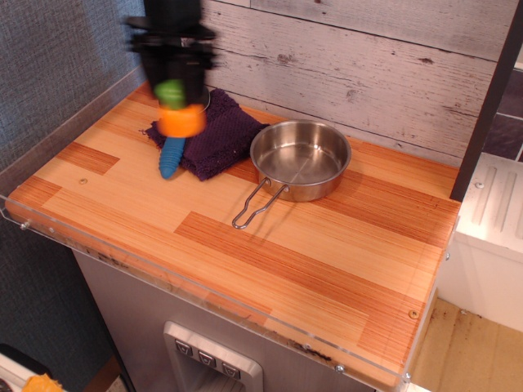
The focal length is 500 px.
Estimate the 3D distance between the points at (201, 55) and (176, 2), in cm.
4.5
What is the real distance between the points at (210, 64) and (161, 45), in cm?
5.7
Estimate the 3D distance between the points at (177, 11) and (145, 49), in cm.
4.8
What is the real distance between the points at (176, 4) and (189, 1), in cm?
1.6
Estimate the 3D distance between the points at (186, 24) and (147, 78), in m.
0.06
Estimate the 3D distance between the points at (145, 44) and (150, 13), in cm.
3.5
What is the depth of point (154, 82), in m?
0.45
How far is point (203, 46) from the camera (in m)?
0.42
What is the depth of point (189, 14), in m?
0.42
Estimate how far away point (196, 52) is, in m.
0.41
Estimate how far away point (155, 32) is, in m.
0.41
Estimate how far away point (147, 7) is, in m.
0.40
